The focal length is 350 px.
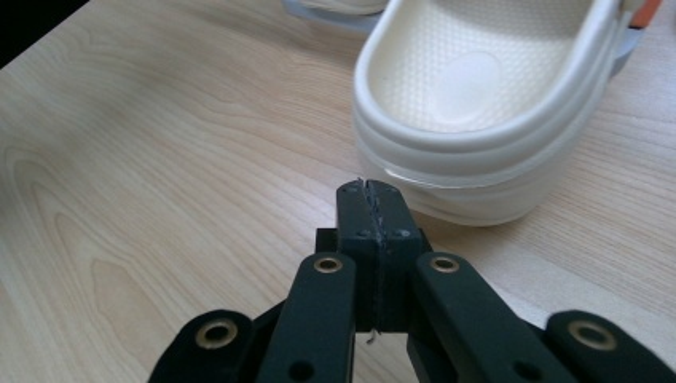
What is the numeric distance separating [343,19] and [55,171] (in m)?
0.237

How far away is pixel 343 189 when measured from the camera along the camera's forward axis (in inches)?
4.07

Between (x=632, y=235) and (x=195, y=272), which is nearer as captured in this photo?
(x=632, y=235)

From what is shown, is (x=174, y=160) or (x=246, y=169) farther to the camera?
(x=174, y=160)

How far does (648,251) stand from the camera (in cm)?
13.0

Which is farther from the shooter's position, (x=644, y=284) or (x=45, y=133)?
(x=45, y=133)

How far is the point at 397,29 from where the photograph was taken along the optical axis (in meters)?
0.143

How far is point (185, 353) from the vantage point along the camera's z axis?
5.2 centimetres

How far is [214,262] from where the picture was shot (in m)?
0.178

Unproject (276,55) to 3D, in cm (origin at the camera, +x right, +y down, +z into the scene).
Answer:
(-4.4, -9.9, 25.3)

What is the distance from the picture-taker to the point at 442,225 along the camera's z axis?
15.5 centimetres

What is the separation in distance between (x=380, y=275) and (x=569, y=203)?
113 mm

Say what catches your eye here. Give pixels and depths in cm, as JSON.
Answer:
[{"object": "clog", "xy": [480, 104], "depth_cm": 13.3}]

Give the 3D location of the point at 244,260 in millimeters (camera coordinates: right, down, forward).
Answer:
(-46, 35, 174)

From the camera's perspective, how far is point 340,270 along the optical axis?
0.231 ft

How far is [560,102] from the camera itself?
0.355ft

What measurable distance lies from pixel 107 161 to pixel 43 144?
0.081 metres

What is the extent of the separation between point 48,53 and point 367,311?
447mm
